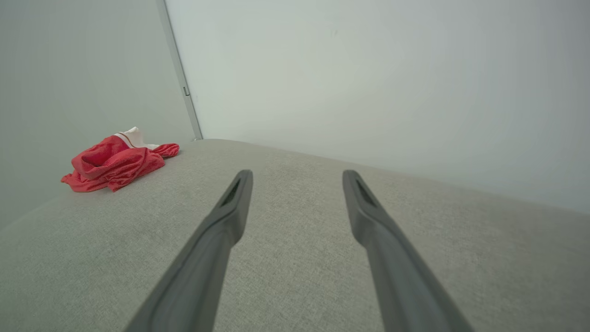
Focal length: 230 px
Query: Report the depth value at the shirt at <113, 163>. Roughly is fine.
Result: It's roughly 41cm from the lens.
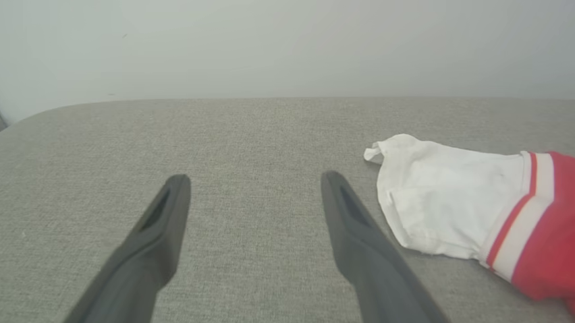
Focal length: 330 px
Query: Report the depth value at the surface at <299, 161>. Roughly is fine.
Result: It's roughly 29cm from the lens.
